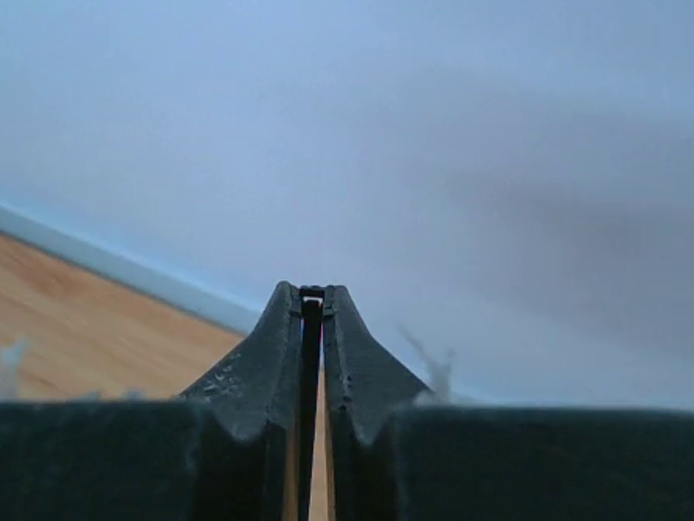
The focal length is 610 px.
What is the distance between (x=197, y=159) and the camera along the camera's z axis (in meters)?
0.36

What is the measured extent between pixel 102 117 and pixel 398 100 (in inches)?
8.32

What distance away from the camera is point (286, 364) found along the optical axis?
0.10 m

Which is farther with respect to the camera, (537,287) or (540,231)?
(537,287)

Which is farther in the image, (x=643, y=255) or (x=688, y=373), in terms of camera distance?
(x=688, y=373)

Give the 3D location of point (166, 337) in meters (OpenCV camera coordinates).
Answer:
(-0.137, 0.058, 0.457)

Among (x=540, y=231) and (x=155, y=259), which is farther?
(x=155, y=259)

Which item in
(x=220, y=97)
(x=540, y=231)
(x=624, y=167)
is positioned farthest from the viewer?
(x=220, y=97)

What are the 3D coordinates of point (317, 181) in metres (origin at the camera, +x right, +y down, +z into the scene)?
(-0.016, -0.043, 0.328)

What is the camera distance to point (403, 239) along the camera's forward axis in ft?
1.10

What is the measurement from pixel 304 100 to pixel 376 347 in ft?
0.67

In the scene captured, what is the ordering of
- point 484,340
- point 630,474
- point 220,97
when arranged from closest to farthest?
point 630,474 < point 220,97 < point 484,340

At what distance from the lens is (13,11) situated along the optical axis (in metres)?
0.33

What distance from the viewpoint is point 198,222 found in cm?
41.8

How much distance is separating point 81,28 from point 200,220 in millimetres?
147

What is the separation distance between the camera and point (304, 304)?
12.9cm

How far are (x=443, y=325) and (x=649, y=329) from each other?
0.12m

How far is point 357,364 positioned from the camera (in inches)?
3.74

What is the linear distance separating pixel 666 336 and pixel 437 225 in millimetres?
121

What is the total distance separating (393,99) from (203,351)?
0.27 metres

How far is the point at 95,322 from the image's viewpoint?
1.536 feet

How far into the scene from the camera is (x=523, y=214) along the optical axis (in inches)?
11.08

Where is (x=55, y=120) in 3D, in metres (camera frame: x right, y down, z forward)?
(-0.201, -0.096, 0.402)
